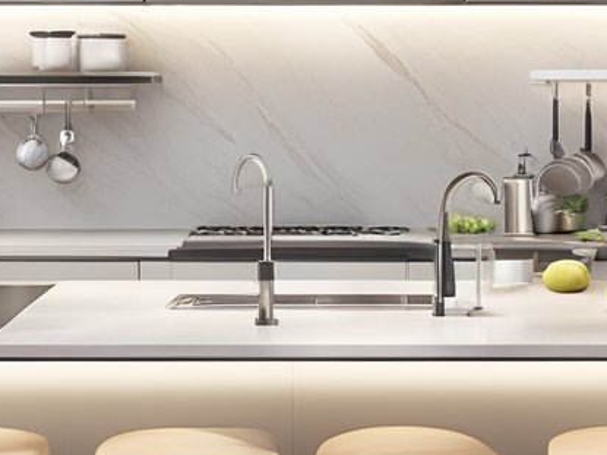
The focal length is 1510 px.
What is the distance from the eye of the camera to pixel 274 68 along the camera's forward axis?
589 cm

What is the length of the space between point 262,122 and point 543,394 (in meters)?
2.59

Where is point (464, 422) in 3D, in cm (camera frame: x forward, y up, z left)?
(353, -44, -37)

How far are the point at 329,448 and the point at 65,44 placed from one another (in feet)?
9.39

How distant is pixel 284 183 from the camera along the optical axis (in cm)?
592

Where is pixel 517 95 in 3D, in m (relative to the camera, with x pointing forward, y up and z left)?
(5.92, 0.52, -0.83)

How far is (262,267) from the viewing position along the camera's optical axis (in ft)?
11.3

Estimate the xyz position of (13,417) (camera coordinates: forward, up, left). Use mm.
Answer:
(3484, -433, 664)

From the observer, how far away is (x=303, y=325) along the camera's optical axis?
3.41 m

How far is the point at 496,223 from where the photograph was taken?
5.77m

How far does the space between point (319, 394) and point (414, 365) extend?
227mm

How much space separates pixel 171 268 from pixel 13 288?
1.31 m

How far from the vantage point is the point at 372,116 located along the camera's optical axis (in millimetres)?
5909

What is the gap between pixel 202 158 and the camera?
590 cm

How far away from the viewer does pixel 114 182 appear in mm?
5882

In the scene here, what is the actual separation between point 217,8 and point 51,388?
268cm

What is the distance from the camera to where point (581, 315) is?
3.55m

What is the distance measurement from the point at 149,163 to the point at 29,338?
2751 mm
